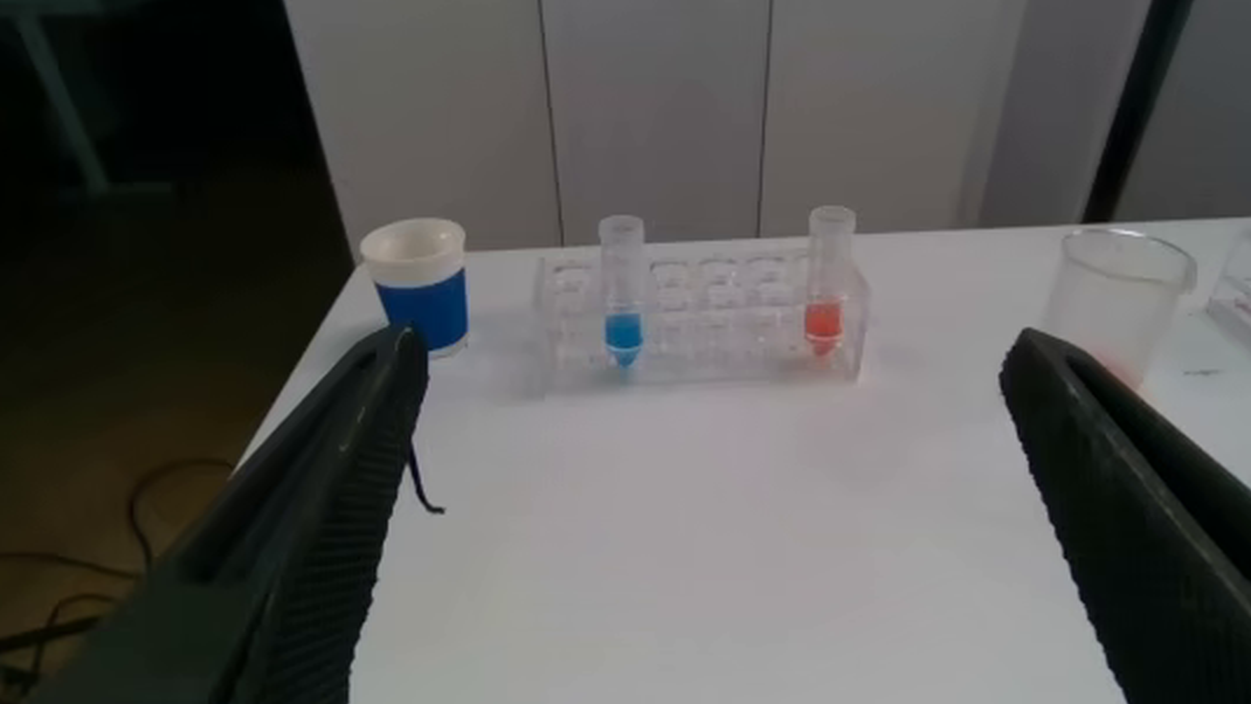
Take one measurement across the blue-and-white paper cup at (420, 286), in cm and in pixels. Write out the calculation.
True span ≈ 6.3 cm
Edge pixels: (376, 288), (463, 285)
Span in the image = sqrt((463 - 376)^2 + (288 - 285)^2) = 87 px
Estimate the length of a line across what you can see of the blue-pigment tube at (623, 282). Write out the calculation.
True span ≈ 10.7 cm
Edge pixels: (620, 215), (628, 365)
Span in the image = sqrt((628 - 620)^2 + (365 - 215)^2) = 150 px
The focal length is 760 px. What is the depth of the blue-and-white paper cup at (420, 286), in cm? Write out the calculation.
Distance = focal length * true span / span in the image = 760 * 6.3 / 87 = 55.0 cm
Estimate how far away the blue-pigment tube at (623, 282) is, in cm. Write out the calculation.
Distance = focal length * true span / span in the image = 760 * 10.7 / 150 = 54.2 cm
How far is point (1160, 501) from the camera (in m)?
0.082
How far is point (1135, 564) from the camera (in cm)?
8.5
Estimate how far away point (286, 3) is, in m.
1.143
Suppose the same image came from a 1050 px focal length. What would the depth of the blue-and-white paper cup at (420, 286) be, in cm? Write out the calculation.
Distance = focal length * true span / span in the image = 1050 * 6.3 / 87 = 76.0 cm
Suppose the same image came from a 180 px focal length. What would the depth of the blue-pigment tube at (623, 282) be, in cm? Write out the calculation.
Distance = focal length * true span / span in the image = 180 * 10.7 / 150 = 12.8 cm
